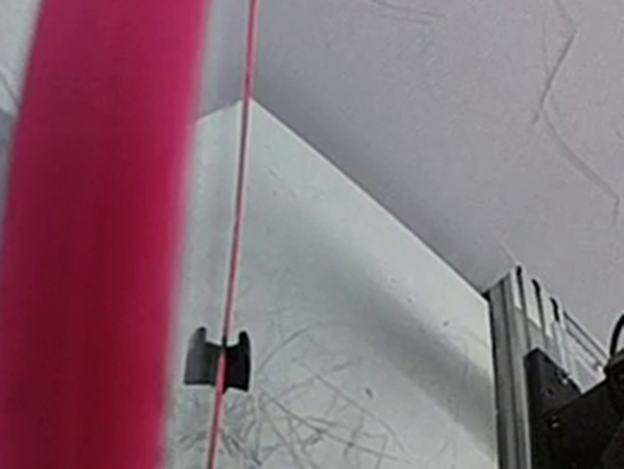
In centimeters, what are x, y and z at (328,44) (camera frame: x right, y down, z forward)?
(1.7, -15.4, 65.5)

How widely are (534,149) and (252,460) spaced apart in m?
0.413

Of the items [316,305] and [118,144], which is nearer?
[118,144]

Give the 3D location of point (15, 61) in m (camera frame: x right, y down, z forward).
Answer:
(-0.177, -0.109, 0.467)

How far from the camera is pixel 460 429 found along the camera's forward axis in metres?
0.551

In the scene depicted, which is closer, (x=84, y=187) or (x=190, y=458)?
(x=84, y=187)

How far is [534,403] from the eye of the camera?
615 millimetres

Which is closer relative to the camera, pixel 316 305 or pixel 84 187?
pixel 84 187

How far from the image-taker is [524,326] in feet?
2.275

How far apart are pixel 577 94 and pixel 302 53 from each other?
23.2 centimetres

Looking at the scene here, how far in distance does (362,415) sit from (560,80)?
34.1cm

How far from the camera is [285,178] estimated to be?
23.68 inches

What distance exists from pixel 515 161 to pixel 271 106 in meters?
0.214

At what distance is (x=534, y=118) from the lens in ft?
2.202

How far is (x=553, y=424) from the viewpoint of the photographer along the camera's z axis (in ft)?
1.971

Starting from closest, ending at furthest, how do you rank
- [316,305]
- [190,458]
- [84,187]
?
[84,187] → [190,458] → [316,305]

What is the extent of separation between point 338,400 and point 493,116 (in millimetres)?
314

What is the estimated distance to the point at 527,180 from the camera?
699mm

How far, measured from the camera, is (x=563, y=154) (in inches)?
26.94

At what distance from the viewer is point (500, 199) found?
0.709 m

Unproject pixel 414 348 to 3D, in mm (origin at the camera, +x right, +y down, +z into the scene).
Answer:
(74, 79, 575)

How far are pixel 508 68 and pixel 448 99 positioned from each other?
57 millimetres

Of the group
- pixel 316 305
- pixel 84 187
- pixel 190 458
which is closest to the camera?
pixel 84 187
